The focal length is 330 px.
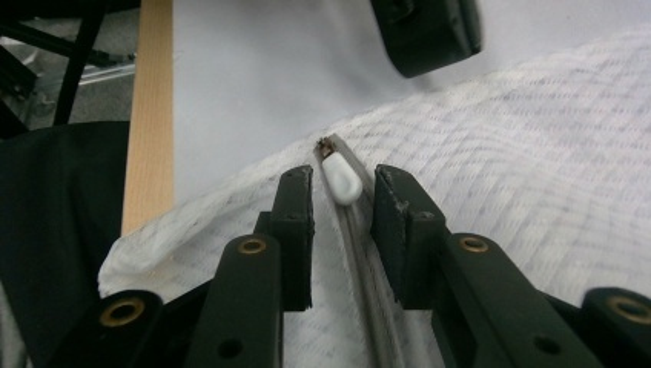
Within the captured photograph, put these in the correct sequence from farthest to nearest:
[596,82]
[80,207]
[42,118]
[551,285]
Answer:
[42,118] > [80,207] > [596,82] > [551,285]

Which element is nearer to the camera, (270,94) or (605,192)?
(605,192)

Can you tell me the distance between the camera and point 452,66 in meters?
0.145

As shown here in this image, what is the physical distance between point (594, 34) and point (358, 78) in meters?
0.104

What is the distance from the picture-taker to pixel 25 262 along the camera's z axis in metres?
0.149

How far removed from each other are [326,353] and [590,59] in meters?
0.146

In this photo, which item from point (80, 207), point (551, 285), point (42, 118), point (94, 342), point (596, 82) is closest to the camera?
point (94, 342)

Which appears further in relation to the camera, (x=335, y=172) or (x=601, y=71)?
(x=601, y=71)

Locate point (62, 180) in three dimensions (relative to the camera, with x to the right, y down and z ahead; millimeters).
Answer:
(-132, -2, 166)

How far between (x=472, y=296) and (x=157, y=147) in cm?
14.7

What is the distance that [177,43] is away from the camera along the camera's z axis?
0.568ft

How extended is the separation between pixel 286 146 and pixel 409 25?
0.062 meters

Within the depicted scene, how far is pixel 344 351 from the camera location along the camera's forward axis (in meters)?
0.097

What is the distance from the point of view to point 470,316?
5.6 centimetres

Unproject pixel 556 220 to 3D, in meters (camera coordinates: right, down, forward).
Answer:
(0.072, 0.011, 0.103)

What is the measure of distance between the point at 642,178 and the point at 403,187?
83mm

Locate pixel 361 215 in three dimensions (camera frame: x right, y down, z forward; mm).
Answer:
(11, 9, 101)

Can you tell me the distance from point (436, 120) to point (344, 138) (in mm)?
37

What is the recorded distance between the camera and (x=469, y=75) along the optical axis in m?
0.141

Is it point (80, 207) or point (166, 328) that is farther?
point (80, 207)

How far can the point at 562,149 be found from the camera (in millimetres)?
114

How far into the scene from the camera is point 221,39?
17.1 cm

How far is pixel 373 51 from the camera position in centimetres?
15.5
